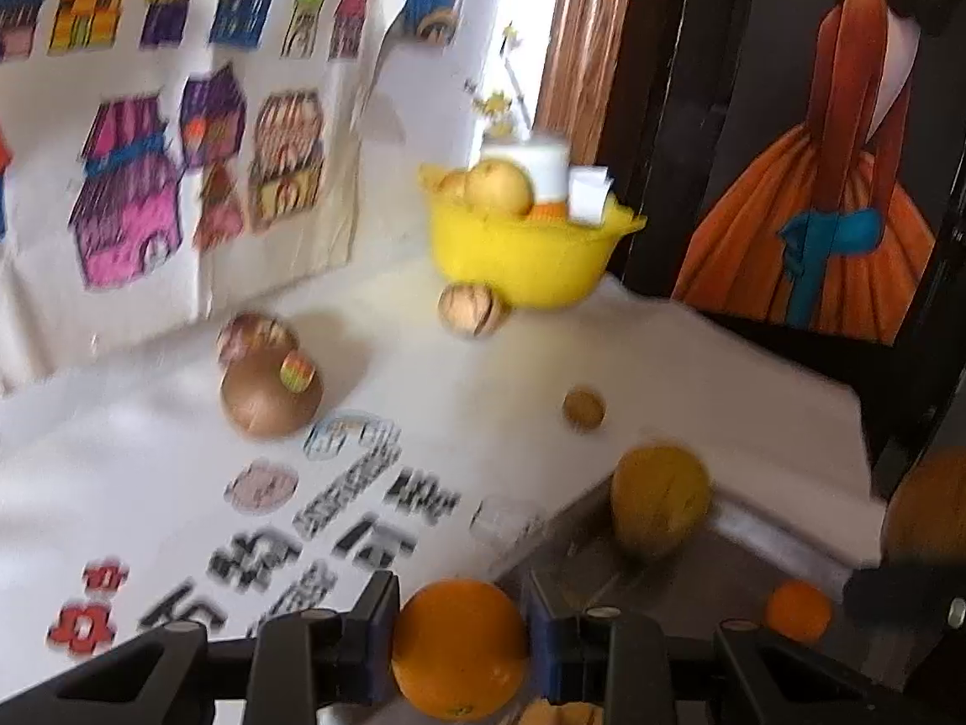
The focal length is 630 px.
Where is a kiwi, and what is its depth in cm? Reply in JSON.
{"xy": [269, 390], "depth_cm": 32.7}
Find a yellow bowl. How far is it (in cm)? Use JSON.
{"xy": [540, 265], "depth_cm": 52.0}
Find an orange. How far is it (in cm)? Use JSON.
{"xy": [461, 641], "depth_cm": 12.8}
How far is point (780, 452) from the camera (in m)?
0.440
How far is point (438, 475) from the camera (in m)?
0.355
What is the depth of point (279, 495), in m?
0.318
